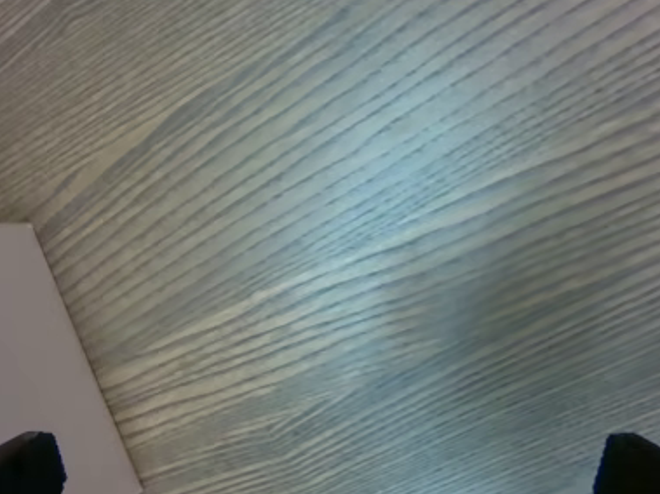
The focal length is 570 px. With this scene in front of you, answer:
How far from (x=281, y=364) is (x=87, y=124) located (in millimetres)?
190

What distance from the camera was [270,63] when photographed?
323 mm

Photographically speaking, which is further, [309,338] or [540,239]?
[309,338]

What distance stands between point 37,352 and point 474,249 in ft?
0.821

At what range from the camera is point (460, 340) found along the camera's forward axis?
305mm

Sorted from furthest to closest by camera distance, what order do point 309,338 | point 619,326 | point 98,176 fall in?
point 98,176 → point 309,338 → point 619,326

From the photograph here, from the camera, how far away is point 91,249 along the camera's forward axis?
350 millimetres

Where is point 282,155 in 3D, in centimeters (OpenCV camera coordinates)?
(-2.7, -5.2, 32.3)

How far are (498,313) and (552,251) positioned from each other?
4.3cm

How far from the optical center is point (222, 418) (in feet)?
1.100

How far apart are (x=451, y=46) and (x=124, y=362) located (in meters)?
0.267

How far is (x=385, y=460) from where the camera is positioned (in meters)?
0.315

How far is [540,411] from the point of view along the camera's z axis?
0.976 ft

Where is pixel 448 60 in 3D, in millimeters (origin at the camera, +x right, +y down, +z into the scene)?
(63, -99, 302)

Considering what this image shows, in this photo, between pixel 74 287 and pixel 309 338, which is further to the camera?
pixel 74 287

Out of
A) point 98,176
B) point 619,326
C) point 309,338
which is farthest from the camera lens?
point 98,176

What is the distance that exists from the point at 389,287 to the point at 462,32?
0.141 m

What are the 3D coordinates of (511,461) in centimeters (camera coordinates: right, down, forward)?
(9.7, 11.6, 30.1)

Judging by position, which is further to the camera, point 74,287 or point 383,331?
point 74,287

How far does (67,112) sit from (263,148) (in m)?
0.132

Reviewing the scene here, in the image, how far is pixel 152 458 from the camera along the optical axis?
34.6 cm

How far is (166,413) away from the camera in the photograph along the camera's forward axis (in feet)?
1.125

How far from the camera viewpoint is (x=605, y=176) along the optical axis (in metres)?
0.288
